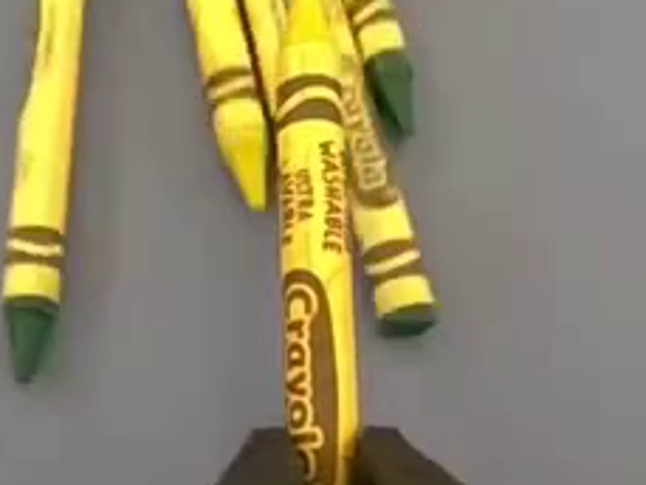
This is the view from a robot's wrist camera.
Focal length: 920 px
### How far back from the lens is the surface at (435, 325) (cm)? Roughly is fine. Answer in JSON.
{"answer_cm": 15}

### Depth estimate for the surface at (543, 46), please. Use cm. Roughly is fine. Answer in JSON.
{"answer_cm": 18}

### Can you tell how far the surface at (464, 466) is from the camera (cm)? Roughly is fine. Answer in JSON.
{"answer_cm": 14}

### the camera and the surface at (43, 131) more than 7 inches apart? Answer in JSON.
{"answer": false}

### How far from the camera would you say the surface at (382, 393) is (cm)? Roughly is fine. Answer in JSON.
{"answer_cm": 14}

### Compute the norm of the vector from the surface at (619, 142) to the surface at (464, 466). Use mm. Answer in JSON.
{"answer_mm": 67}

